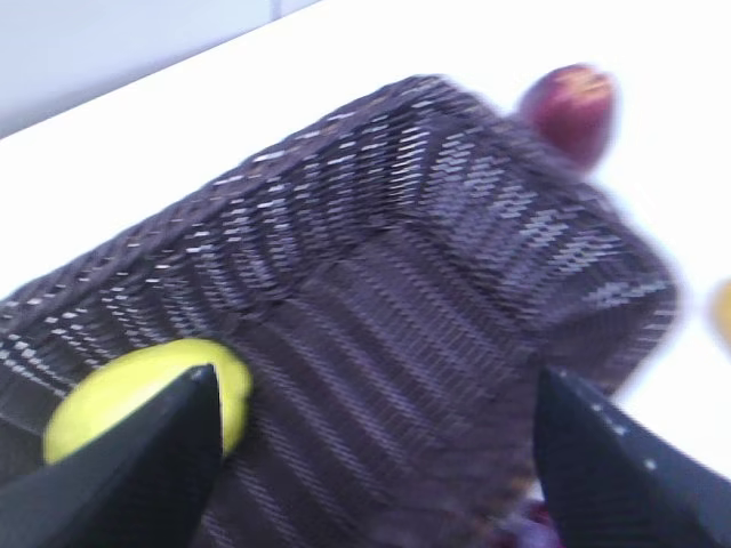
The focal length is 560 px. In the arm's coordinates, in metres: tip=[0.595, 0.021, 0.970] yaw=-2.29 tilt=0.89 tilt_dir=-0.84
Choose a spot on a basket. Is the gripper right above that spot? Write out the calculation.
Basket: pixel (457, 263)
Spot straight below the gripper: (312, 511)
Offset right in the picture ≈ 0.089 m
Offset up in the picture ≈ 0.156 m
Picture right, in the arm's axes = (cos(yaw), sin(yaw)) = (cos(-2.29), sin(-2.29)) = (-0.659, -0.752)
Picture up, in the arm's axes = (-sin(yaw), cos(yaw)) = (0.752, -0.659)
Move = offset right · picture right + offset up · picture up = 0.089 · (-0.659, -0.752) + 0.156 · (0.752, -0.659) = (0.059, -0.170) m
Goal = tip + move = (0.595, 0.021) + (0.059, -0.170) = (0.654, -0.149) m
Distance to move = √(0.059² + (-0.170)²) = 0.180 m
Lined up (within 0.02 m)? 0.180 ≥ 0.02, so no
